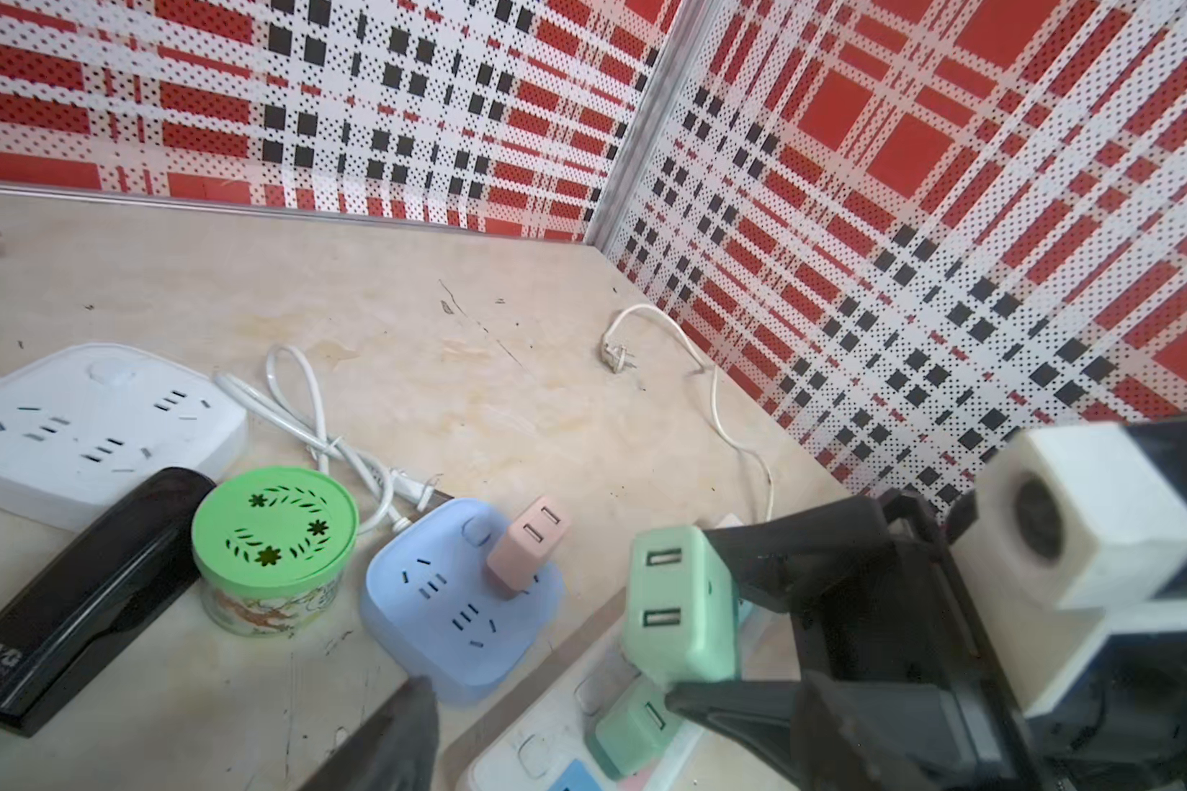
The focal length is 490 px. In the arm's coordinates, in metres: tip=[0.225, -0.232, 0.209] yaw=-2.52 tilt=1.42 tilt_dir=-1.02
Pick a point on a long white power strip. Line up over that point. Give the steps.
Long white power strip: pixel (512, 778)
Going straight down, the gripper lands: below the picture
Gap right in the picture: about 0.026 m
Gap up in the picture: about 0.048 m
Picture right, in the arm's axes = (cos(yaw), sin(yaw)) = (cos(-2.52), sin(-2.52)) = (-0.813, -0.582)
Picture up, in the arm's axes = (-sin(yaw), cos(yaw)) = (0.582, -0.813)
Move = gap right * picture right + gap up * picture up = 0.026 * (-0.813, -0.582) + 0.048 * (0.582, -0.813) = (0.007, -0.054) m
Goal = tip + move = (0.225, -0.232) + (0.007, -0.054) = (0.232, -0.286) m
Length of the move = sqrt(0.007^2 + (-0.054)^2) = 0.054 m
Lined up before moving (within 0.02 m)? 0.054 >= 0.02, so no
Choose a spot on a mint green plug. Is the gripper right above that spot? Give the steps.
Mint green plug: pixel (681, 605)
Going straight down, the gripper lands: below the picture
Gap right in the picture: about 0.031 m
Gap up in the picture: about 0.041 m
Picture right, in the arm's axes = (cos(yaw), sin(yaw)) = (cos(-2.52), sin(-2.52)) = (-0.813, -0.582)
Picture up, in the arm's axes = (-sin(yaw), cos(yaw)) = (0.582, -0.813)
Move = gap right * picture right + gap up * picture up = 0.031 * (-0.813, -0.582) + 0.041 * (0.582, -0.813) = (-0.001, -0.051) m
Goal = tip + move = (0.225, -0.232) + (-0.001, -0.051) = (0.224, -0.283) m
Length of the move = sqrt((-0.001)^2 + (-0.051)^2) = 0.051 m
Lined up (within 0.02 m)? 0.051 >= 0.02, so no
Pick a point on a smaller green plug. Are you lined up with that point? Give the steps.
Smaller green plug: pixel (636, 729)
Going straight down, the gripper lands: below the picture
Gap right in the picture: about 0.070 m
Gap up in the picture: about 0.060 m
Picture right, in the arm's axes = (cos(yaw), sin(yaw)) = (cos(-2.52), sin(-2.52)) = (-0.813, -0.582)
Picture up, in the arm's axes = (-sin(yaw), cos(yaw)) = (0.582, -0.813)
Move = gap right * picture right + gap up * picture up = 0.070 * (-0.813, -0.582) + 0.060 * (0.582, -0.813) = (-0.022, -0.090) m
Goal = tip + move = (0.225, -0.232) + (-0.022, -0.090) = (0.203, -0.322) m
Length of the move = sqrt((-0.022)^2 + (-0.090)^2) = 0.093 m
Lined up (within 0.02 m)? 0.093 >= 0.02, so no
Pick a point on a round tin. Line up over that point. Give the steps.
Round tin: pixel (272, 524)
Going straight down, the gripper lands: below the picture
Gap right in the picture: about -0.118 m
Gap up in the picture: about 0.122 m
Picture right, in the arm's axes = (cos(yaw), sin(yaw)) = (cos(-2.52), sin(-2.52)) = (-0.813, -0.582)
Picture up, in the arm's axes = (-sin(yaw), cos(yaw)) = (0.582, -0.813)
Move = gap right * picture right + gap up * picture up = -0.118 * (-0.813, -0.582) + 0.122 * (0.582, -0.813) = (0.167, -0.031) m
Goal = tip + move = (0.225, -0.232) + (0.167, -0.031) = (0.392, -0.263) m
Length of the move = sqrt(0.167^2 + (-0.031)^2) = 0.170 m
Lined up before moving (within 0.02 m)? 0.170 >= 0.02, so no
